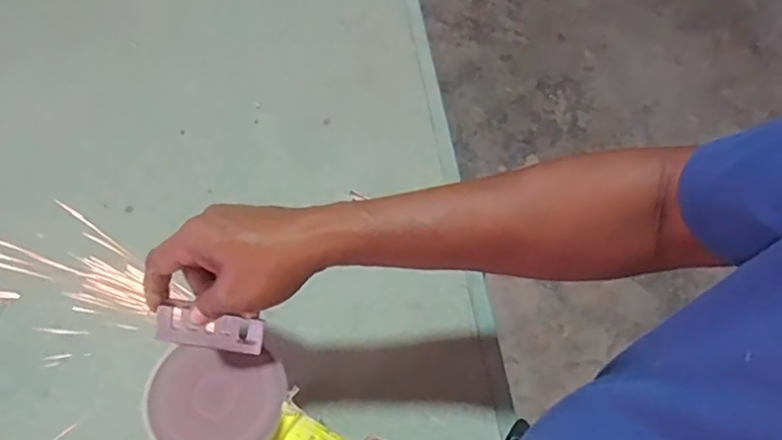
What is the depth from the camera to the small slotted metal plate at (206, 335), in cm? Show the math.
Edges: (156, 319), (263, 334)
Actual size parallel to the image plane ~ 8.5 cm
Size in the image = sqrt((263 - 156)**2 + (334 - 319)**2) = 108 px
Focal length ~ 600 px
Depth = focal length * actual size / size in the image = 600 * 8.5 / 108 = 47.2 cm
